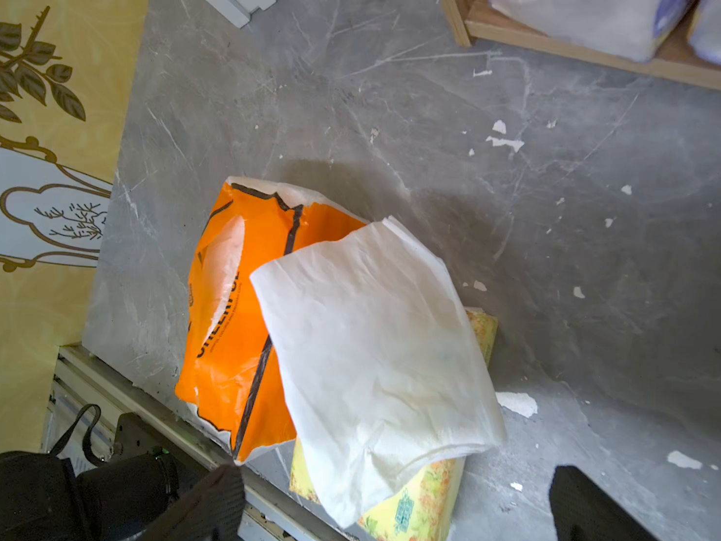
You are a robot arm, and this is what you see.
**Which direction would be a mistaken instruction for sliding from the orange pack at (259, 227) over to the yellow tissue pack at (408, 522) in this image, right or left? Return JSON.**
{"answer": "left"}

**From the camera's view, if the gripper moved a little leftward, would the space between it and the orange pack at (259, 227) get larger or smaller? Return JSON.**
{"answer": "smaller"}

